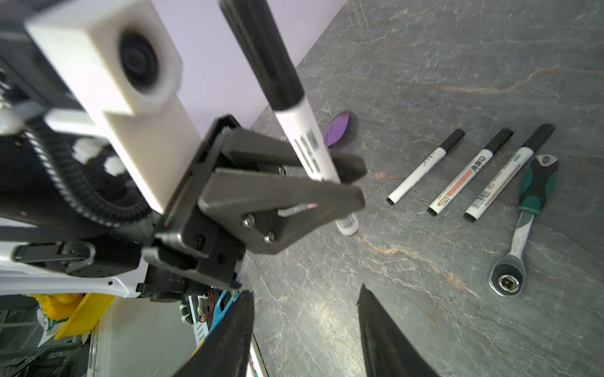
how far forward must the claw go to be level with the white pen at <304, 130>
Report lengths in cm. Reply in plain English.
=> Ignoring sideways offset, the white pen at <304, 130> is ahead of the fingertips along the gripper's axis by 1.8 centimeters.
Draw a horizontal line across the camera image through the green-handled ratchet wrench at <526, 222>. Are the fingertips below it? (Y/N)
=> Y.
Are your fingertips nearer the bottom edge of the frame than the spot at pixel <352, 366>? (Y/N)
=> N.
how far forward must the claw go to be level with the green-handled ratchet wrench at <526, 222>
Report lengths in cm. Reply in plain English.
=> Ignoring sideways offset, the green-handled ratchet wrench at <526, 222> is ahead of the fingertips along the gripper's axis by 12.6 centimeters.
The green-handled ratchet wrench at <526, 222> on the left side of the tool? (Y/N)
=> N.
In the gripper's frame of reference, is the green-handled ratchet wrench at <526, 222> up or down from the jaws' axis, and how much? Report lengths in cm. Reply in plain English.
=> The up/down offset of the green-handled ratchet wrench at <526, 222> from the tool axis, in gripper coordinates, is 4.9 centimeters down.
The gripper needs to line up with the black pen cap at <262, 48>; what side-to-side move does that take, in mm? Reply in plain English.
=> The side-to-side move that centers the gripper on the black pen cap at <262, 48> is 13 millimeters to the left.
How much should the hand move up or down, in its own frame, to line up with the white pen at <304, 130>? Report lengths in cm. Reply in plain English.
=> In the gripper frame, the vertical correction needed to align with the white pen at <304, 130> is 6.9 centimeters up.
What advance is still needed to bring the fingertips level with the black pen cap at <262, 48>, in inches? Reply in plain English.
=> The remaining forward travel before the fingers are even with the black pen cap at <262, 48> is 0.4 inches.
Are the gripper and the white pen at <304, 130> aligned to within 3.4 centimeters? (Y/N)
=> N.
